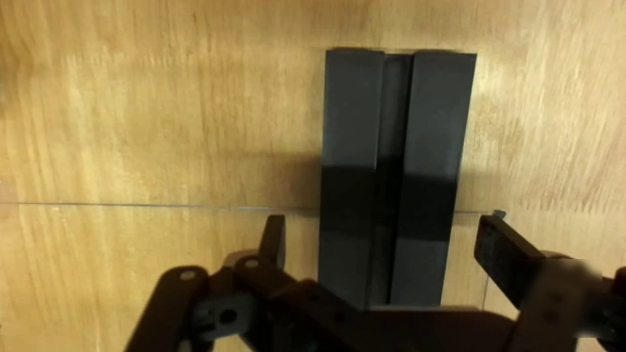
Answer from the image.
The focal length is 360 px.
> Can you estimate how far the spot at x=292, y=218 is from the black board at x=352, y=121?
0.065 m.
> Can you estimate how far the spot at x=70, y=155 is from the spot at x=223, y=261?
0.101 m.
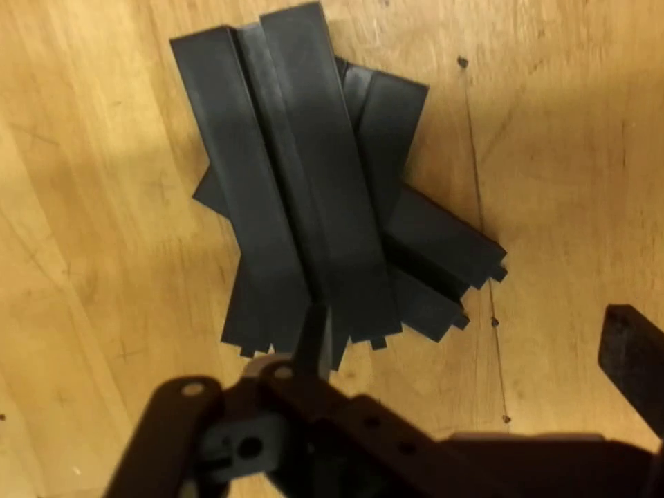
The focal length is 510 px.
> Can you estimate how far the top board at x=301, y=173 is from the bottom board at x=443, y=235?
0.081 m.
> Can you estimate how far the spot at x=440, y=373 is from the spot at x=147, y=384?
0.173 m.
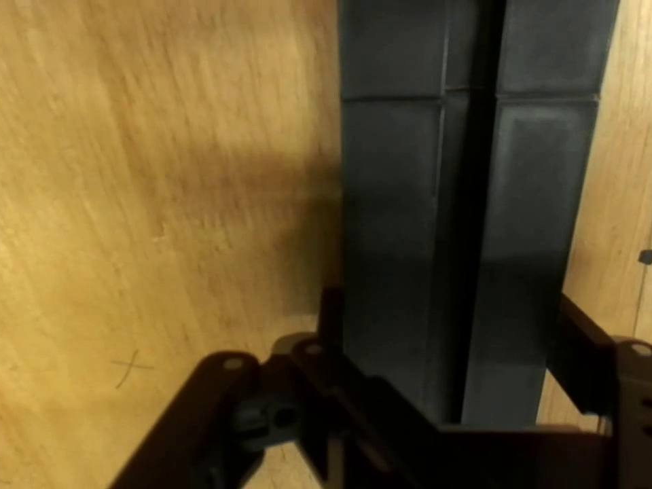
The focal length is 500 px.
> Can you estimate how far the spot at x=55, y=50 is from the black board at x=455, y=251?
0.119 m.
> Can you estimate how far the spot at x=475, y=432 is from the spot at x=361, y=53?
0.085 m.
